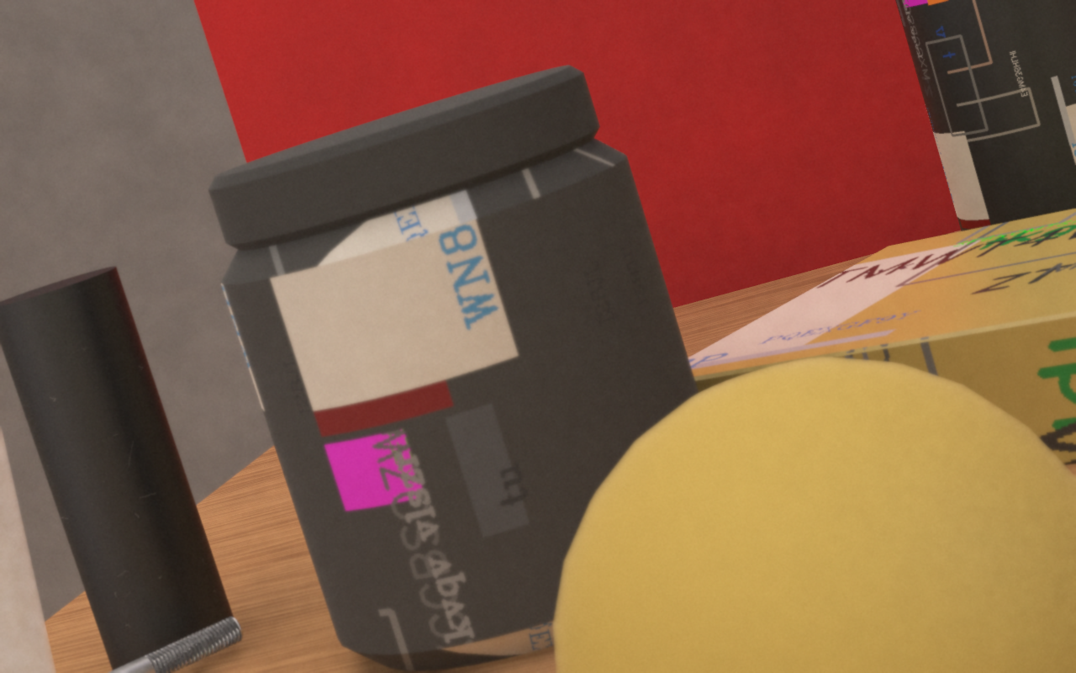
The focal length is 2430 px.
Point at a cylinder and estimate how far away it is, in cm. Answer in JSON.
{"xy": [112, 463], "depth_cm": 53.0}
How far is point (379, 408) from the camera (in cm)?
44.5
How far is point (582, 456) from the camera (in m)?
0.448
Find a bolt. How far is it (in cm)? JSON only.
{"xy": [187, 649], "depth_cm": 52.0}
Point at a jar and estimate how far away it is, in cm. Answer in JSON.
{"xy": [450, 356], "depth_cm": 44.1}
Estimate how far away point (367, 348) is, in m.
0.443
